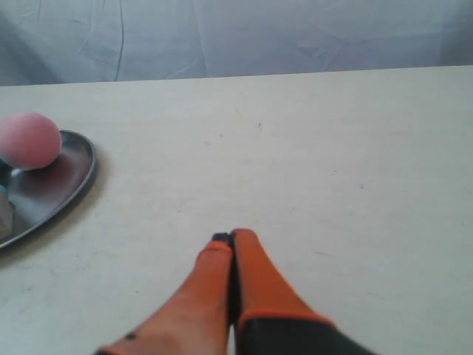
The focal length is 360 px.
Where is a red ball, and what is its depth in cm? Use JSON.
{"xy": [30, 137], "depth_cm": 44.9}
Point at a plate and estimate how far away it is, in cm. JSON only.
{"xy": [40, 192], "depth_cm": 44.1}
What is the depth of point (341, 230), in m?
0.34
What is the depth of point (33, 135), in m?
0.45
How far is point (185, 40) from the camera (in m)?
0.75
